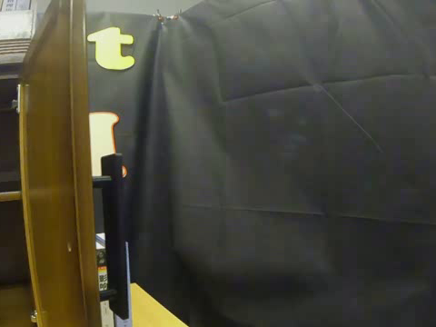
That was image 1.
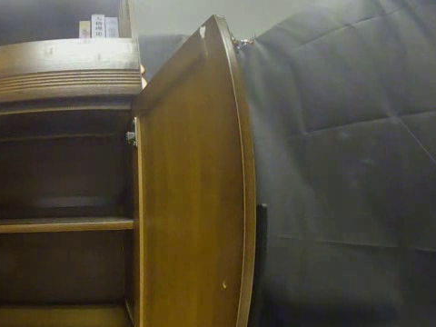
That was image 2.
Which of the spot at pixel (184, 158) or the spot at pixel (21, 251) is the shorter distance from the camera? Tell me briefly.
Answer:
Closer: the spot at pixel (184, 158)
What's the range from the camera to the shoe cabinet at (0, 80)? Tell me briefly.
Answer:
Depth: 305 millimeters.
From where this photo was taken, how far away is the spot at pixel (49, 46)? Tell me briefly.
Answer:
350 millimeters.
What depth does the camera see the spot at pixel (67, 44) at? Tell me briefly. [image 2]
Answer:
The camera is 362 millimeters from the spot at pixel (67, 44).
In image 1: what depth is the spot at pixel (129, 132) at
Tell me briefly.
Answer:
885 millimeters.
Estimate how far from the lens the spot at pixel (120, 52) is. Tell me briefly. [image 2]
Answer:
388 millimeters, roughly.
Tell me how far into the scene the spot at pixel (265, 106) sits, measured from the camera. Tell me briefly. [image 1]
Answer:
I'd estimate 678 millimeters.
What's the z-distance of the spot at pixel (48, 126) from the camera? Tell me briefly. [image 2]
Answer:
That's 418 millimeters.
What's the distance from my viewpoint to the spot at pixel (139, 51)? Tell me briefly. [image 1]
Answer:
Roughly 955 millimeters.
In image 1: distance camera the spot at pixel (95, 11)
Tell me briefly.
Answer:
The spot at pixel (95, 11) sits about 932 millimeters away.
